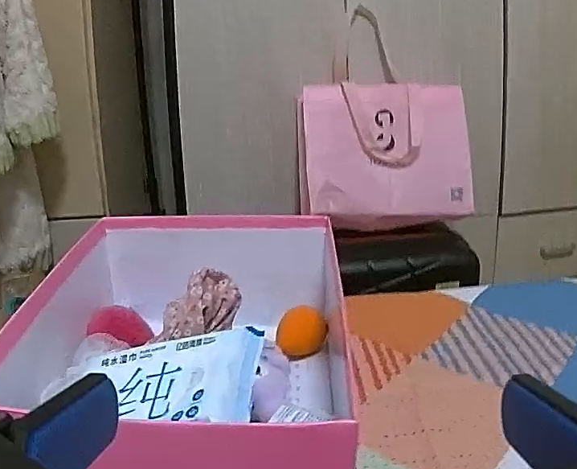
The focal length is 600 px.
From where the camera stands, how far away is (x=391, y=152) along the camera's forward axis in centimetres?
109.5

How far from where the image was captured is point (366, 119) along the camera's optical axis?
1101 mm

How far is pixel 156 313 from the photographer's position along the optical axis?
543 mm

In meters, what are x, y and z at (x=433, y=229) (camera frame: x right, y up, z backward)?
(0.284, 0.010, -1.154)

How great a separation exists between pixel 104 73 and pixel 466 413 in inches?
42.66

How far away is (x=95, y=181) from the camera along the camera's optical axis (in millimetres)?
1265

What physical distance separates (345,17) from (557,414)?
3.660 ft

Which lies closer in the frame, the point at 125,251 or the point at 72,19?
the point at 125,251

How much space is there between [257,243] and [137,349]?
18.8 centimetres

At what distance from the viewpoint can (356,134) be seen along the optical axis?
1.097 m

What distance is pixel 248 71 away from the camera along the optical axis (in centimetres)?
112.7

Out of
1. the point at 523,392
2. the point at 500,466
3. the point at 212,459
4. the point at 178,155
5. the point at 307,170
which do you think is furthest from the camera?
the point at 307,170

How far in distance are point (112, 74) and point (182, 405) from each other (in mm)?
1116

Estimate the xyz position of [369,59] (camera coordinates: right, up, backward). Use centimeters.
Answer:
(15.9, 34.9, -115.2)

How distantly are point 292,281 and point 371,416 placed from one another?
151mm

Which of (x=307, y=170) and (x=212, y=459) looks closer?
(x=212, y=459)

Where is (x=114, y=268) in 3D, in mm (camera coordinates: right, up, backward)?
(-159, -30, -533)

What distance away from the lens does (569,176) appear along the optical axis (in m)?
1.305

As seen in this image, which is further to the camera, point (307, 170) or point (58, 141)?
point (58, 141)

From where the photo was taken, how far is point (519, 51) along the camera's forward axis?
1188 millimetres

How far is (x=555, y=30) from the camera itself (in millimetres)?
1183

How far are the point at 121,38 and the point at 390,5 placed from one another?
2.022ft

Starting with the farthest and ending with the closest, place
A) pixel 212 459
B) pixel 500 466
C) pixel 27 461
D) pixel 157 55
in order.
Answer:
pixel 157 55, pixel 500 466, pixel 212 459, pixel 27 461
